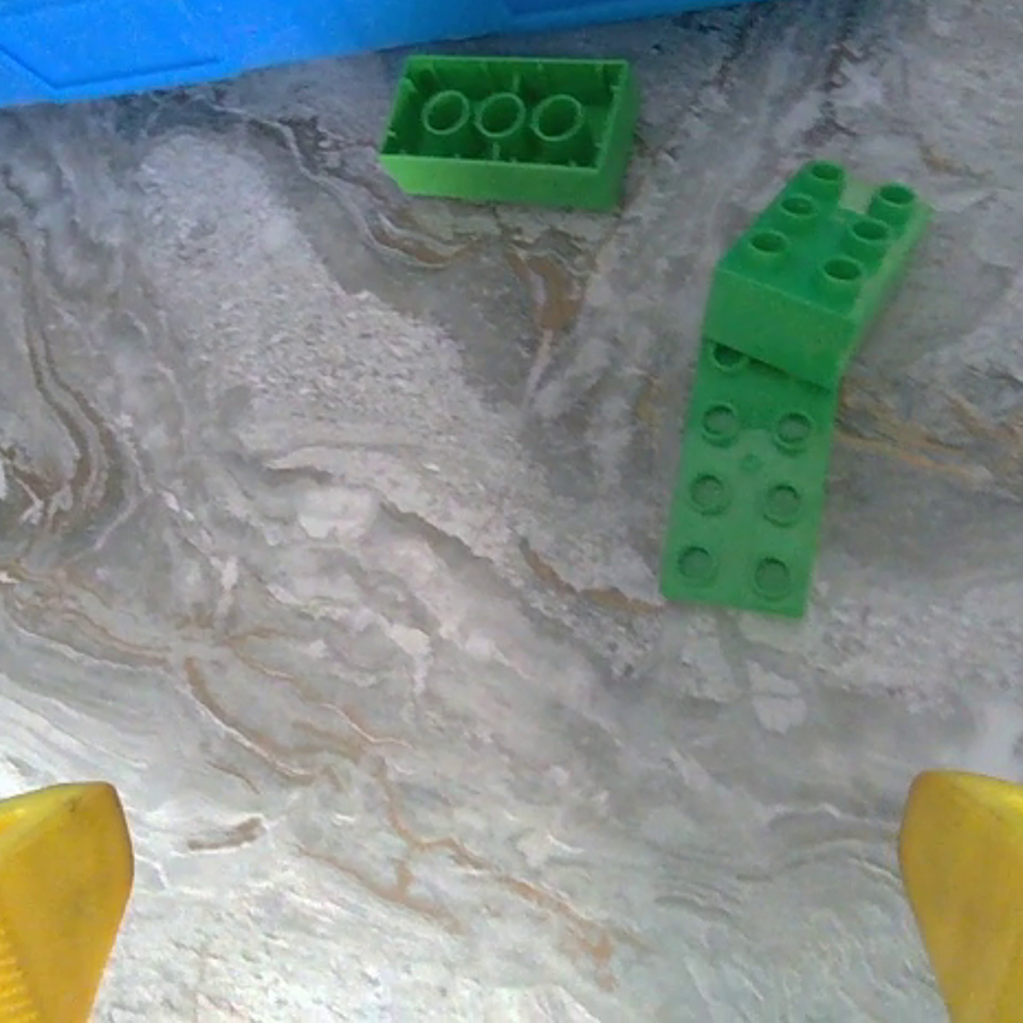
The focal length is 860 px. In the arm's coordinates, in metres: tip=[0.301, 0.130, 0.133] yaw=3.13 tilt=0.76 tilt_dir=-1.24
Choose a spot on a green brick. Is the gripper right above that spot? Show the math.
Green brick: pixel (509, 126)
Going straight down, the gripper lands at: (668, 766)
Error right in the image ≈ -0.028 m
Error up in the image ≈ 0.168 m
Image right, in the arm's axes = (cos(yaw), sin(yaw)) = (cos(3.13), sin(3.13)) = (-1.000, 0.012)
Image up, in the arm's axes = (-sin(yaw), cos(yaw)) = (-0.012, -1.000)
Move = error right * image right + error up * image up = -0.028 * (-1.000, 0.012) + 0.168 * (-0.012, -1.000) = (0.026, -0.168) m
Goal = tip + move = (0.301, 0.130) + (0.026, -0.168) = (0.327, -0.038) m
Distance to move = sqrt(0.026^2 + (-0.168)^2) = 0.170 m
Lined up (within 0.02 m)? 0.170 >= 0.02, so no
